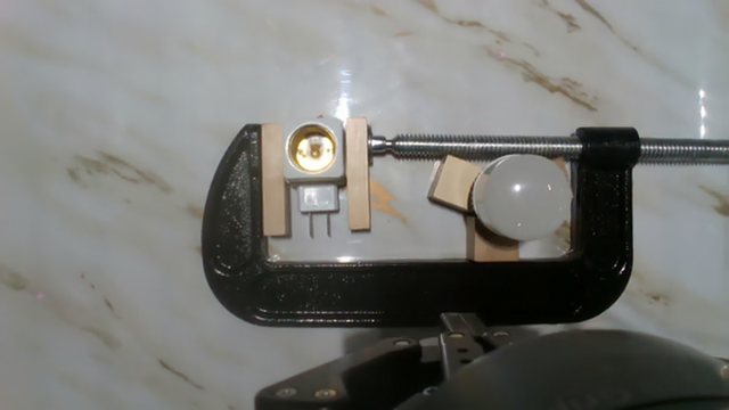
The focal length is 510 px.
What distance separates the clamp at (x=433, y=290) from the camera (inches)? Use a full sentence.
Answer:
The z-distance from the camera to the clamp at (x=433, y=290) is 14.0 in.
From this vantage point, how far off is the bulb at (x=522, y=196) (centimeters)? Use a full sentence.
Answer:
The camera sees the bulb at (x=522, y=196) at a depth of 28.8 cm.
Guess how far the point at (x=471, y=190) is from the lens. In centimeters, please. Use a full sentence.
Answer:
The estimated depth of the point at (x=471, y=190) from the camera is 34.3 cm.
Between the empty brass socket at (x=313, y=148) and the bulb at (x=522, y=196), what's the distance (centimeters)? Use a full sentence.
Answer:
The estimated distance from the bulb at (x=522, y=196) to the empty brass socket at (x=313, y=148) is 14.0 cm.
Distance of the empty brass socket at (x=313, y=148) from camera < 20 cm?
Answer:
Nope
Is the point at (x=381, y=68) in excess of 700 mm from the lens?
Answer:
Nope
